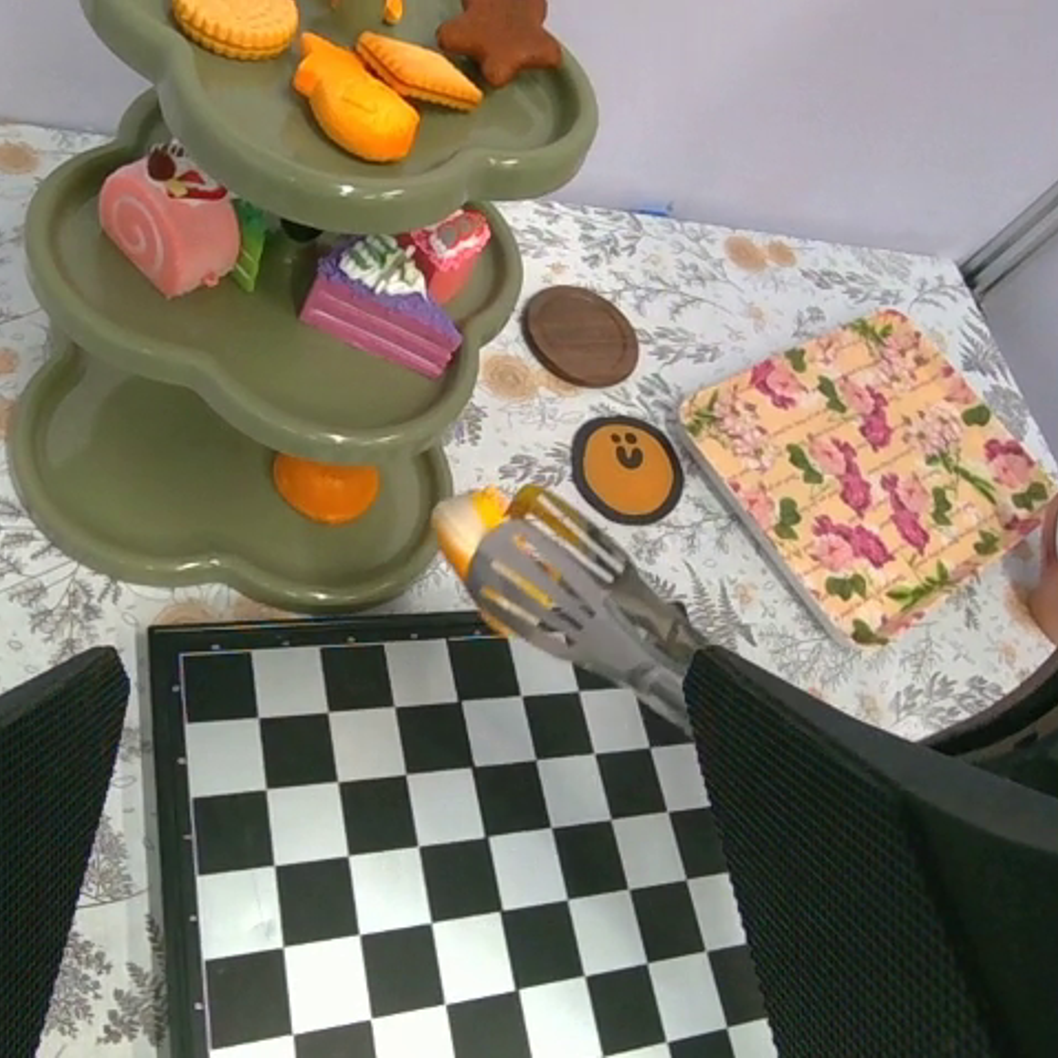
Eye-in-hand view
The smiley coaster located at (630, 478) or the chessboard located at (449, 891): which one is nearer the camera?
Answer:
The chessboard
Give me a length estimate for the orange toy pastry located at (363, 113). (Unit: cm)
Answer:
5.0 centimetres
